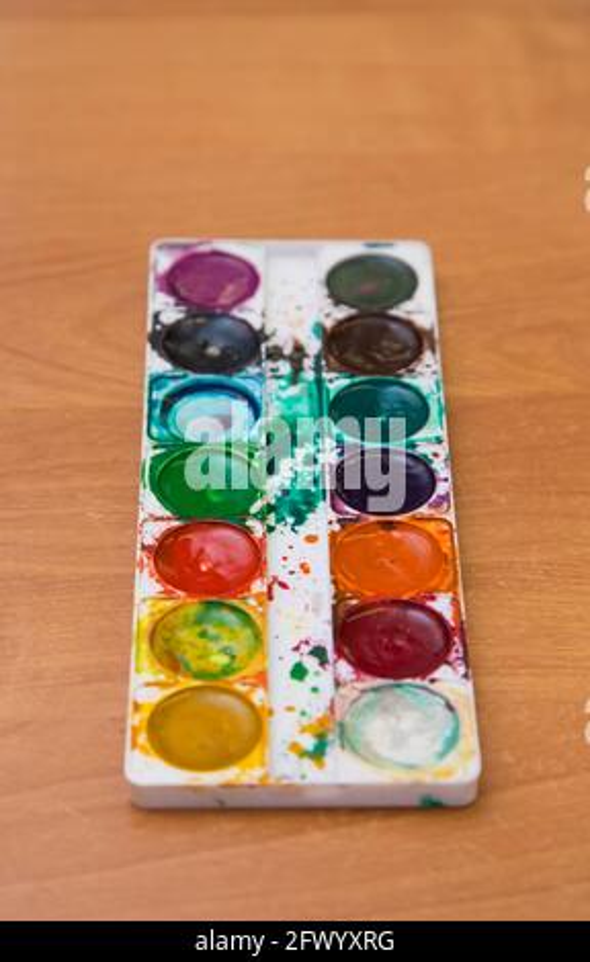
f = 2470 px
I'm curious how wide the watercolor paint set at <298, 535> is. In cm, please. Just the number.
7.2
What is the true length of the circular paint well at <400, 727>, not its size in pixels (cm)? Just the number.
2.5
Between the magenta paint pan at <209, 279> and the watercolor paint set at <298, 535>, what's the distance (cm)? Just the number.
8.7
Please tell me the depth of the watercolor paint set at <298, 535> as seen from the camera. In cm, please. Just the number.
57.0
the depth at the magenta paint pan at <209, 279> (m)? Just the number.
0.625
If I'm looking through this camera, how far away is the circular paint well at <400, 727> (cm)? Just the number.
53.4
